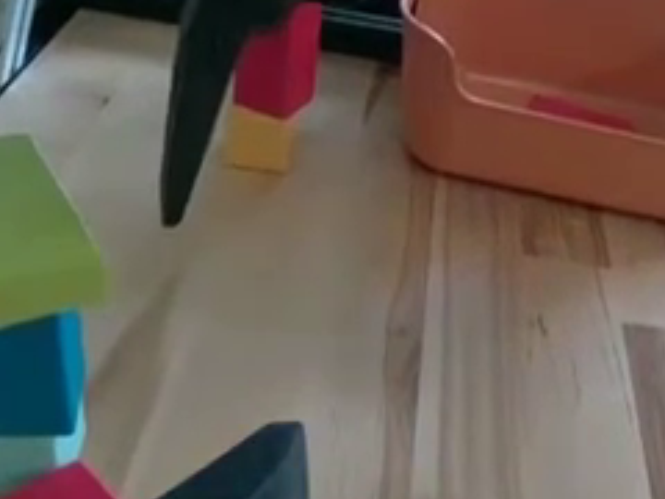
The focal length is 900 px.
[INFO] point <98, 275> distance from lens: 22 centimetres
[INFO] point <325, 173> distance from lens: 46 centimetres
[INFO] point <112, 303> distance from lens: 37 centimetres
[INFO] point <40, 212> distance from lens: 23 centimetres
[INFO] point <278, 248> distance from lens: 41 centimetres
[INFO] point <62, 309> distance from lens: 22 centimetres
